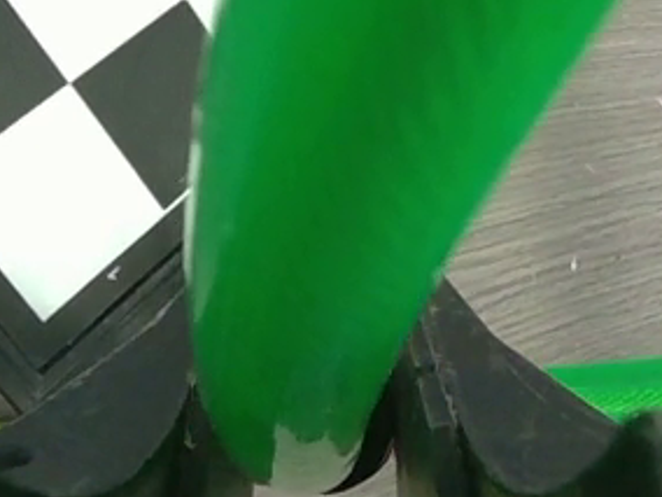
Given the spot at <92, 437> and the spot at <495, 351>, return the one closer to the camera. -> the spot at <92, 437>
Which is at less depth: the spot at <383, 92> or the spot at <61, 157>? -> the spot at <383, 92>
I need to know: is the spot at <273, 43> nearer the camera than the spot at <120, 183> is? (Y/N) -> Y
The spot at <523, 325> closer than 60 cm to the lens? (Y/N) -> Y
